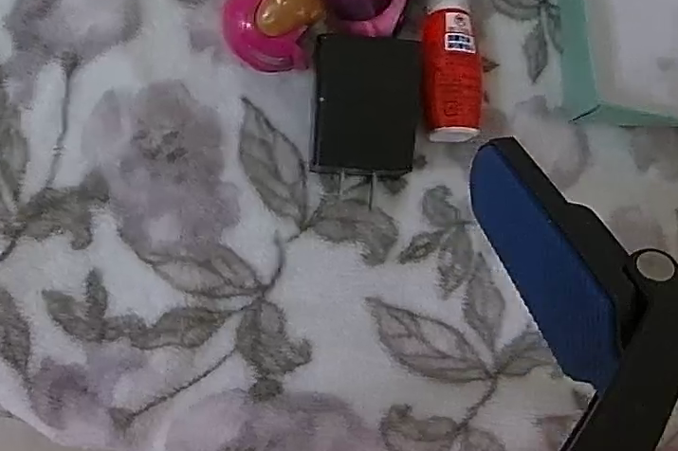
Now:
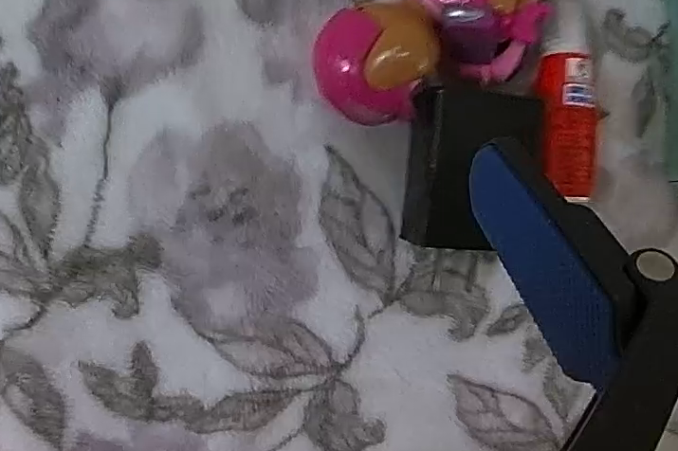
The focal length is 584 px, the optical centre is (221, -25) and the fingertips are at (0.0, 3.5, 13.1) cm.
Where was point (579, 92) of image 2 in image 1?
[459, 40]
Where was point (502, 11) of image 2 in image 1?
out of view
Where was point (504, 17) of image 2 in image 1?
out of view
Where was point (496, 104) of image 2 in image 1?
[377, 49]
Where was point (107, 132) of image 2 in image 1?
[66, 94]
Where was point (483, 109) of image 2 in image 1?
[363, 51]
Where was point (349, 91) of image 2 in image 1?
[249, 42]
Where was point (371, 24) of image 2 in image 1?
out of view
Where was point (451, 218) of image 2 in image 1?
[341, 141]
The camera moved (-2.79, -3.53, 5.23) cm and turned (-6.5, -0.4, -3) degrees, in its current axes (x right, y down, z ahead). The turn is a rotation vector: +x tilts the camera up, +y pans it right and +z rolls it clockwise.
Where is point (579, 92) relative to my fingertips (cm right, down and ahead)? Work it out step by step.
Same point in image 1: (459, 40)
Lens distortion: too large to triangulate
Estimated depth ≈ 17.6 cm
Right of the camera ≈ 12.7 cm
Down from the camera ≈ 4.1 cm
From the fingertips = (right, down, depth) - fingertips = (12.7, 4.1, 17.6) - (0.0, 3.5, 13.1) = (12.7, 0.6, 4.5) cm
Between the fingers? no
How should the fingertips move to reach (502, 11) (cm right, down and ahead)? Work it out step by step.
Same point in image 1: out of view, so can't triangulate
Estimated depth ≈ 16.7 cm
Right of the camera ≈ 8.8 cm
Down from the camera ≈ 1.1 cm
From the fingertips = (right, down, depth) - fingertips = (8.8, 1.1, 16.7) - (0.0, 3.5, 13.1) = (8.8, -2.4, 3.6) cm
Between the fingers? no
